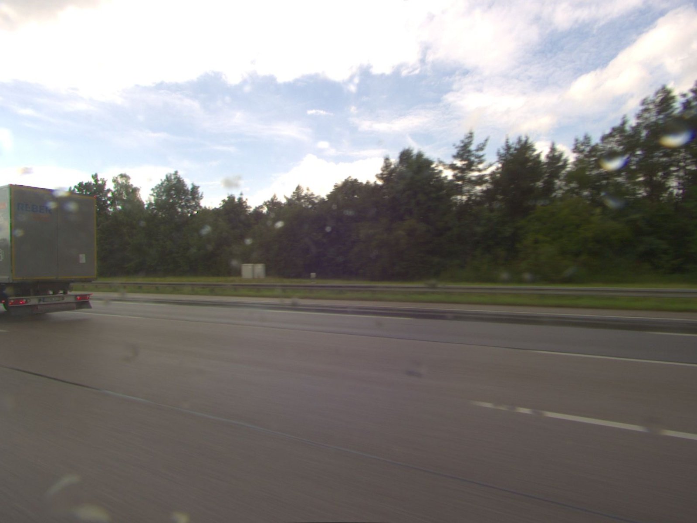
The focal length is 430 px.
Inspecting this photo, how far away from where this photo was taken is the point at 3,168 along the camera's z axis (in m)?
10.3

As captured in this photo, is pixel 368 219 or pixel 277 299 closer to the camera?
pixel 277 299

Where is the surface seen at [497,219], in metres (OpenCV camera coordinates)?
(10.94, -3.00, 31.89)

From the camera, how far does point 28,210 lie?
1188cm

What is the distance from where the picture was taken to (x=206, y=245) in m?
42.8

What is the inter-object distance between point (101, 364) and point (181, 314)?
8.22 meters

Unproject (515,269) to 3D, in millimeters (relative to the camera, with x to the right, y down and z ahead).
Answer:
(11253, 554, 29134)

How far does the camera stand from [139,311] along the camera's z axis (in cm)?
1505

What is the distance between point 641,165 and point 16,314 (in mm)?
39227

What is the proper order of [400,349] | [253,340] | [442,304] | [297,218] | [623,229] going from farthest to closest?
[297,218] → [623,229] → [442,304] → [253,340] → [400,349]

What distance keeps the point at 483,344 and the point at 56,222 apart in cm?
1222

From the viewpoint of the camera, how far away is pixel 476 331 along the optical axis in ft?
33.9

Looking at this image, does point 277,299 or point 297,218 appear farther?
point 297,218

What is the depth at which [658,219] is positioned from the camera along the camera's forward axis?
105 feet

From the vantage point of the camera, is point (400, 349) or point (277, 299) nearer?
point (400, 349)

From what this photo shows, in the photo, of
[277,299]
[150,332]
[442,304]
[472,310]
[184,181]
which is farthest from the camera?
[184,181]

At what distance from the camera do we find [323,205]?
39.4 m

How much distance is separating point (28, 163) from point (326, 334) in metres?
9.68

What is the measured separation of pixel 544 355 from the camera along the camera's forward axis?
25.0 feet

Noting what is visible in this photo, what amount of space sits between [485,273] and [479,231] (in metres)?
4.08

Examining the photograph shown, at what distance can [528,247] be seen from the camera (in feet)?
96.4

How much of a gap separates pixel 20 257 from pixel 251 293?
47.5ft

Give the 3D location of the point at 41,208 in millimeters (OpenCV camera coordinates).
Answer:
(-8875, -1451, 12112)
